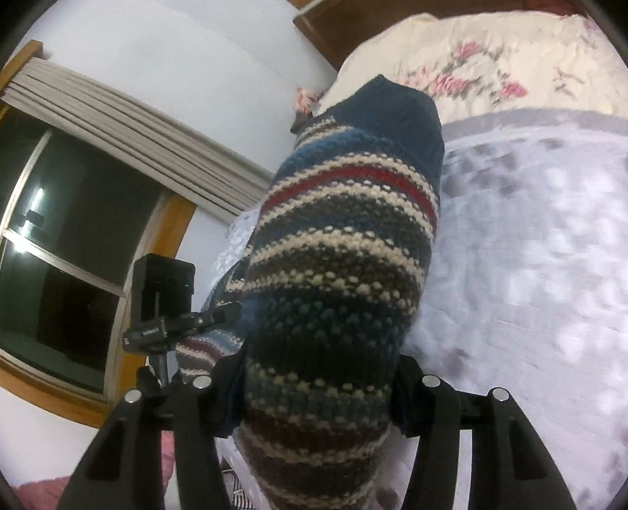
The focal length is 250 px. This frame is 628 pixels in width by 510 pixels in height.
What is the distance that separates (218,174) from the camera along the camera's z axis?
3.962ft

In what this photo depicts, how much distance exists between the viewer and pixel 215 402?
70 mm

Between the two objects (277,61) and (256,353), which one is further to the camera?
(277,61)

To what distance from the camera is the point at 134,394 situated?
0.196 ft

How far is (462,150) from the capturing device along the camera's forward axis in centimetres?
20.3

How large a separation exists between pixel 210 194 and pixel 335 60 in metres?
1.141

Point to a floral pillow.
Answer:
[498, 63]

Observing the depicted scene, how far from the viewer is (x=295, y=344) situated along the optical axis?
7.7cm

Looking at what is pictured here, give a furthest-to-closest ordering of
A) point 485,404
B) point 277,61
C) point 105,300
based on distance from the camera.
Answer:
1. point 277,61
2. point 105,300
3. point 485,404

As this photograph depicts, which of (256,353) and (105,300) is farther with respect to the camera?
(105,300)

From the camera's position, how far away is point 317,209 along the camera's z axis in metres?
0.095

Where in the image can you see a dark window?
(61, 237)

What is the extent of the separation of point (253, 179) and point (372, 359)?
4.627ft

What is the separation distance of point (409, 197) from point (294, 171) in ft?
0.177

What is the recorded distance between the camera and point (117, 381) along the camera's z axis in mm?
953

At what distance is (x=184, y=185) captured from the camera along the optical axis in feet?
3.573

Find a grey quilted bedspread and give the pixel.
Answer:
(538,277)

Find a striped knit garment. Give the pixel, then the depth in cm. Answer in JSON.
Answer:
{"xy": [344, 253], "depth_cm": 8.5}

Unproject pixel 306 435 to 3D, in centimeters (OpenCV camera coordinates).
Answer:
(-0.3, 5.9, 6.6)

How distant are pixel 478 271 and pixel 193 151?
4.352 ft

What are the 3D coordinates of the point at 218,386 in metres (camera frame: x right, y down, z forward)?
(-0.035, 0.047, 0.076)
